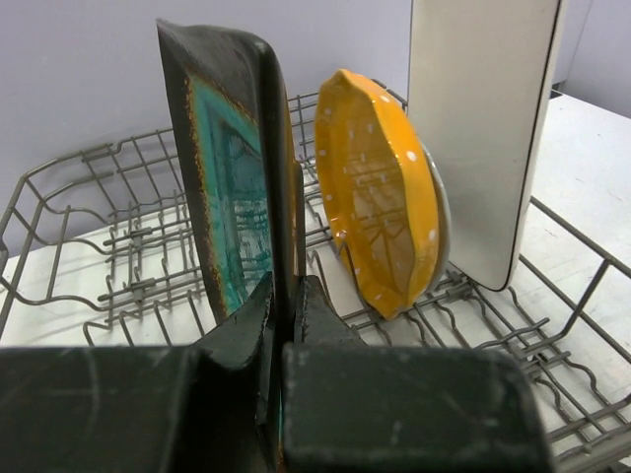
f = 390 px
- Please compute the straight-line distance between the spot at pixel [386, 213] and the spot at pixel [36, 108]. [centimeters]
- roughly 37.3 cm
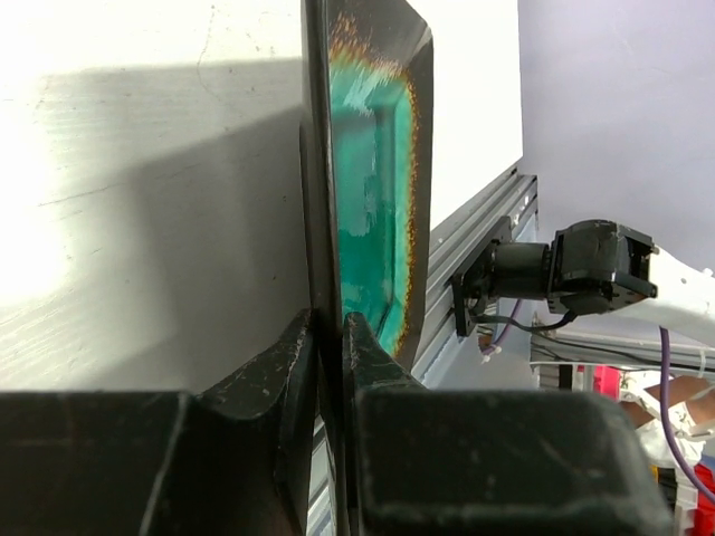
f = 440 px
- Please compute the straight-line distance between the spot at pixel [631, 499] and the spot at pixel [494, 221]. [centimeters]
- roughly 53.3 cm
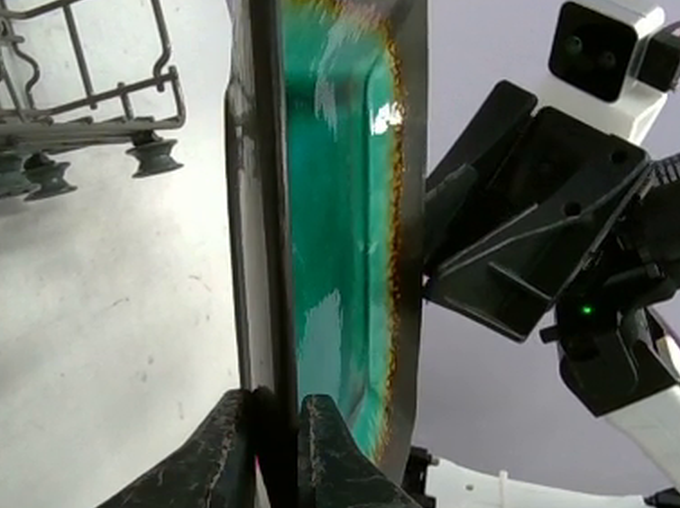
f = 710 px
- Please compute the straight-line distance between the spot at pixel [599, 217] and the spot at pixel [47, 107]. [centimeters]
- roughly 32.8 cm
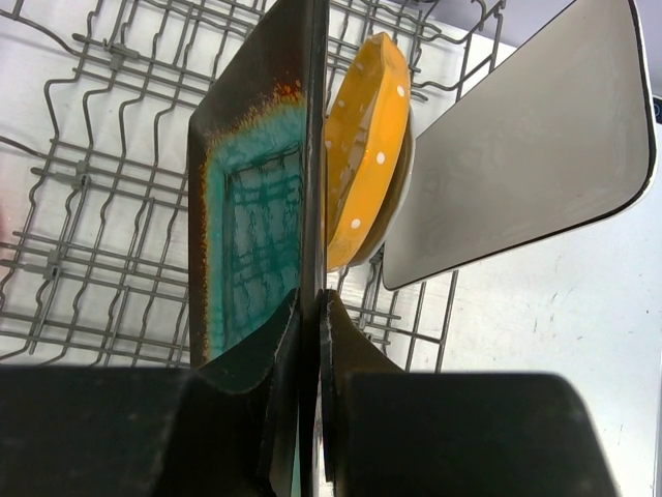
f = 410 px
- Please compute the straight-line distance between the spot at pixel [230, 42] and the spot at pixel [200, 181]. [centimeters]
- roughly 21.5 cm
